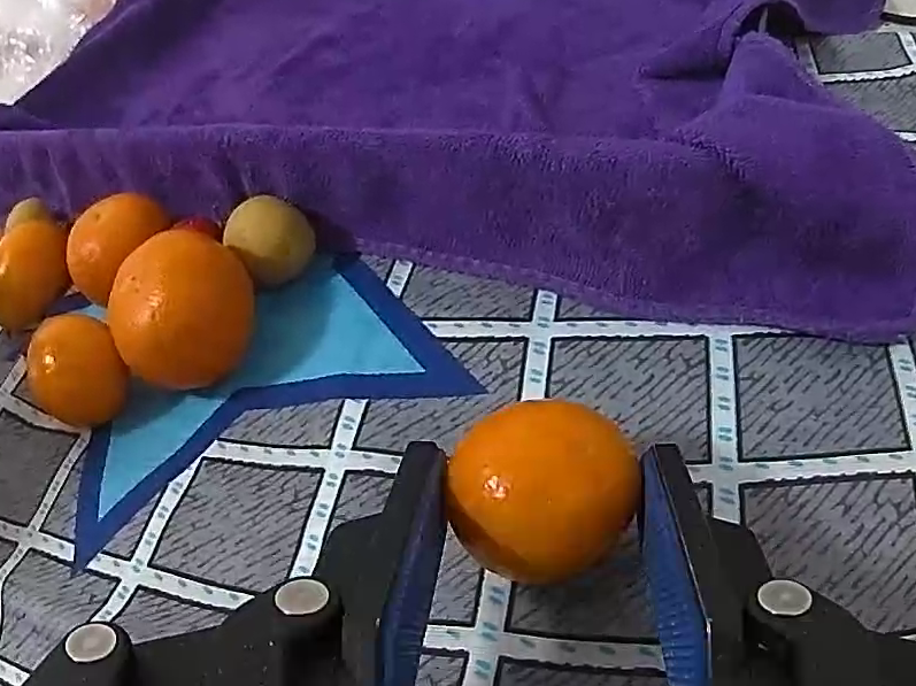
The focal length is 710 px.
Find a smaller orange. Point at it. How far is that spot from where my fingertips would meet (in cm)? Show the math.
Where the fingertips would meet: pixel (549, 478), depth ≈ 12.9 cm
Smaller orange: pixel (544, 491), depth ≈ 10.4 cm
Forward = object depth - fingertip depth = 10.4 - 12.9 = -2.5 cm
Right of the fingertips ≈ -0.1 cm
Down from the fingertips ≈ -0.5 cm
Straight-line distance = sqrt(forward^2 + right^2 + down^2) = sqrt((-2.5)^2 + (-0.1)^2 + (-0.5)^2) = 2.6 cm
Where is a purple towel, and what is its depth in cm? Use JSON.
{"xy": [484, 100], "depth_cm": 24.2}
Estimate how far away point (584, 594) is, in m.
0.123
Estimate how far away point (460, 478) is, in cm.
10.9
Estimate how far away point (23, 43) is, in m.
0.359
